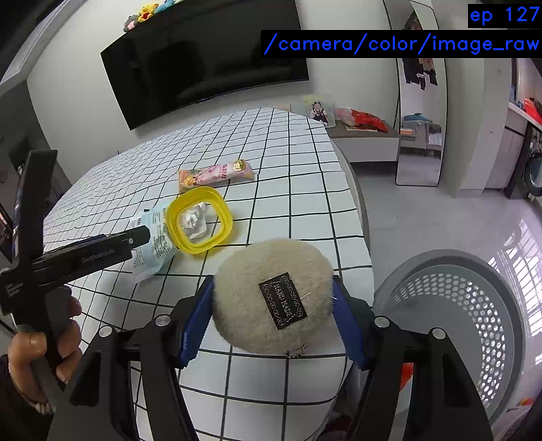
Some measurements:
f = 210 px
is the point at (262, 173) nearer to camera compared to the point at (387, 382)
nope

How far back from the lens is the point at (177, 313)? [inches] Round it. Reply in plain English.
The point at (177, 313) sits about 3 inches away.

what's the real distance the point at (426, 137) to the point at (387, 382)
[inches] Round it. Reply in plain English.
Around 63 inches.

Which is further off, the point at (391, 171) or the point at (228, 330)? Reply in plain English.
The point at (391, 171) is the farther one.

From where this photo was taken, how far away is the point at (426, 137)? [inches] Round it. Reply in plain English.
The point at (426, 137) sits about 41 inches away.

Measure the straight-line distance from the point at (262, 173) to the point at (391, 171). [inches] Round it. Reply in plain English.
~59 inches

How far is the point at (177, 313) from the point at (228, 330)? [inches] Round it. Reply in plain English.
approx 1 inch

